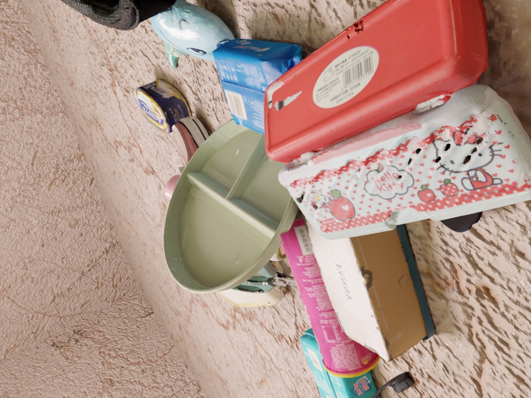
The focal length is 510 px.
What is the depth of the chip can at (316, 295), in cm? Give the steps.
Edge pixels: (281, 233), (358, 374)
True size across the line of sight ≈ 18.7 cm
Size in pixels = √((358 - 281)² + (374 - 233)²) = 161 px
Depth = focal length × true size / size in pixels = 510 × 18.7 / 161 = 59.2 cm
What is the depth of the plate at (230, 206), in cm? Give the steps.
Edge pixels: (262, 135), (178, 284)
True size across the line of sight ≈ 20.2 cm
Size in pixels = √((262 - 178)² + (284 - 135)²) = 171 px
Depth = focal length × true size / size in pixels = 510 × 20.2 / 171 = 60.2 cm
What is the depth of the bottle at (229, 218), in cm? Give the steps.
Edge pixels: (166, 215), (293, 215)
True size across the line of sight ≈ 17.4 cm
Size in pixels = 293 - 166 = 127 px
Depth = focal length × true size / size in pixels = 510 × 17.4 / 127 = 69.9 cm
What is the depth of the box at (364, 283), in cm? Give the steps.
Edge pixels: (308, 224), (433, 333)
True size across the line of sight ≈ 16.7 cm
Size in pixels = √((433 - 308)² + (333 - 224)²) = 166 px
Depth = focal length × true size / size in pixels = 510 × 16.7 / 166 = 51.3 cm
